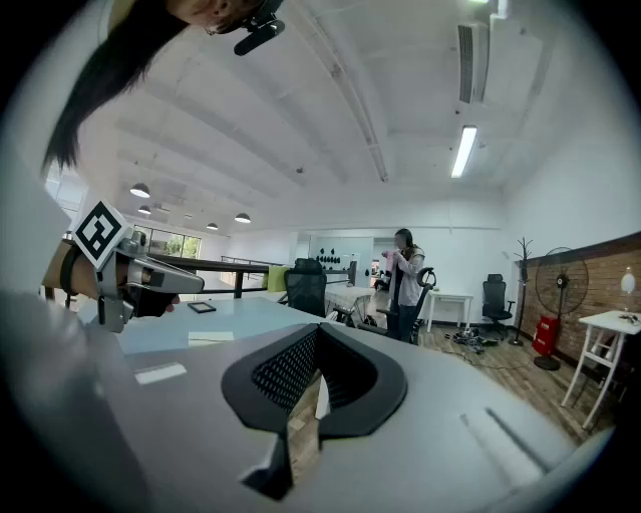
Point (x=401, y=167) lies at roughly 114.4 in from the camera.
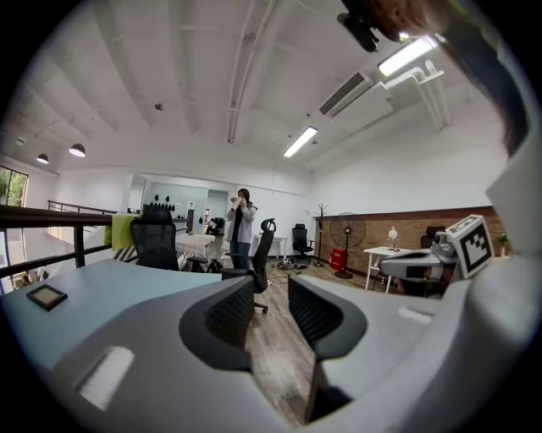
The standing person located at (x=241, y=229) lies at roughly 71.7 in from the camera.
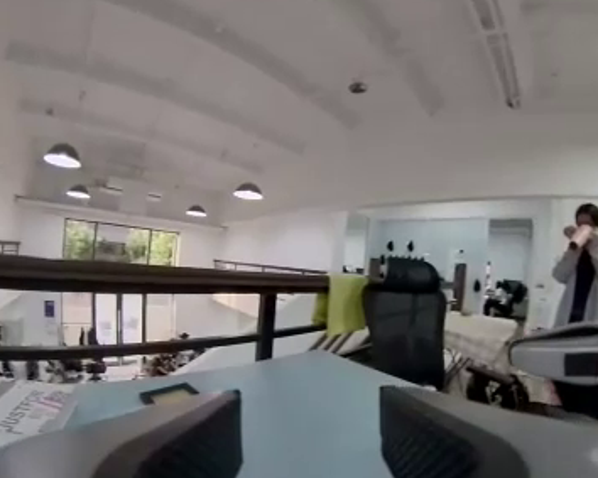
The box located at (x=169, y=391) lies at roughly 17.9 in from the camera.
